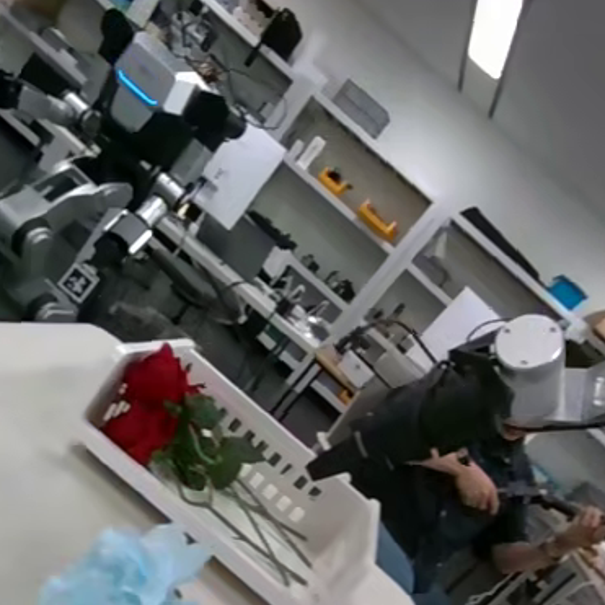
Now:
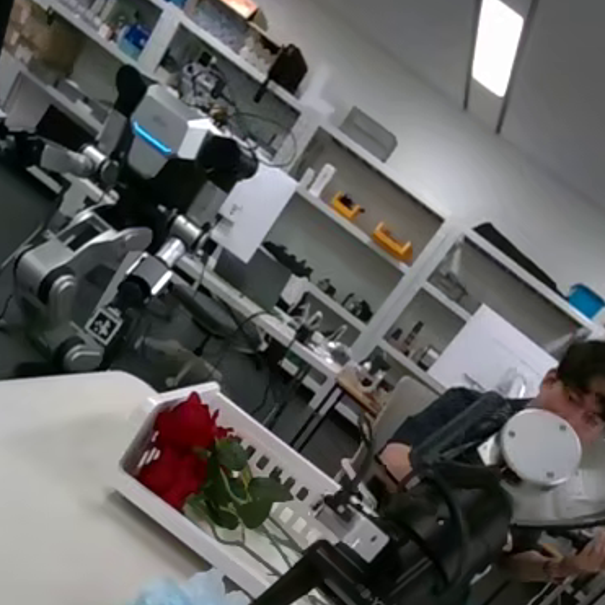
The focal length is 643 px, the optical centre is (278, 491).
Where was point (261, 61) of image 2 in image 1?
[255, 23]
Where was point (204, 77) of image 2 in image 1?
[194, 28]
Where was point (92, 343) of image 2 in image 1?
[65, 301]
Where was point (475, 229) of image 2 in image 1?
[462, 213]
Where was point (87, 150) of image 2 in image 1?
[68, 97]
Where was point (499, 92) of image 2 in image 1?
[495, 74]
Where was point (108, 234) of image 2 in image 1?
[87, 187]
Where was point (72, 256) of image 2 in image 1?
[48, 208]
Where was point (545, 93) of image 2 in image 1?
[540, 78]
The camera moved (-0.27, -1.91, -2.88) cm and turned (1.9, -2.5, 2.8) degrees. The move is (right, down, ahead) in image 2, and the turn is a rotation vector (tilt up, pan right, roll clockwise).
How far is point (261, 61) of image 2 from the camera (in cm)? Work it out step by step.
Same point in image 1: (255, 23)
Lens distortion: too large to triangulate
Estimated depth ≈ 518.6 cm
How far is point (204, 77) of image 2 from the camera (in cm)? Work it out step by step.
Same point in image 1: (194, 28)
Lens distortion: too large to triangulate
Estimated depth ≈ 223.3 cm
